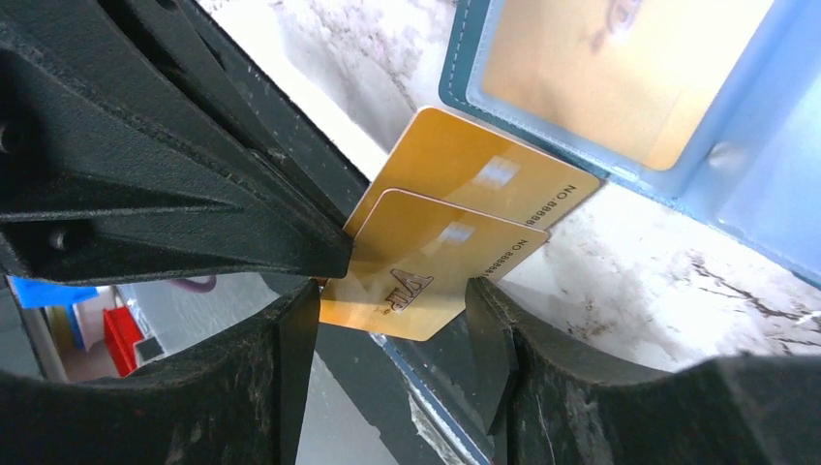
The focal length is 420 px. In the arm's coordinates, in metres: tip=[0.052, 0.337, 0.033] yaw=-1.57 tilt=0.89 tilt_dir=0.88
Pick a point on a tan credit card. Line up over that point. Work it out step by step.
Tan credit card: pixel (429, 244)
Spot straight below the gripper: (394, 287)
Gap right in the image ≈ 0.019 m
Gap up in the image ≈ 0.022 m
Image right, in the arm's axes = (cos(yaw), sin(yaw)) = (cos(-1.57), sin(-1.57)) = (0.001, -1.000)
Image up, in the arm's axes = (-sin(yaw), cos(yaw)) = (1.000, 0.001)
Move = gap right * image right + gap up * image up = 0.019 * (0.001, -1.000) + 0.022 * (1.000, 0.001) = (0.022, -0.019) m
New position = tip + move = (0.052, 0.337) + (0.022, -0.019) = (0.074, 0.318) m
Distance to move = sqrt(0.022^2 + (-0.019)^2) = 0.029 m
Already lined up (within 0.02 m)? 0.029 >= 0.02, so no
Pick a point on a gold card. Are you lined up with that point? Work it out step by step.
Gold card: pixel (614, 67)
Spot straight below the gripper: (394, 287)
Gap right in the image ≈ 0.060 m
Gap up in the image ≈ 0.071 m
Image right, in the arm's axes = (cos(yaw), sin(yaw)) = (cos(-1.57), sin(-1.57)) = (0.001, -1.000)
Image up, in the arm's axes = (-sin(yaw), cos(yaw)) = (1.000, 0.001)
Move = gap right * image right + gap up * image up = 0.060 * (0.001, -1.000) + 0.071 * (1.000, 0.001) = (0.071, -0.060) m
New position = tip + move = (0.052, 0.337) + (0.071, -0.060) = (0.123, 0.277) m
Distance to move = sqrt(0.071^2 + (-0.060)^2) = 0.093 m
Lined up (within 0.02 m)? 0.093 >= 0.02, so no
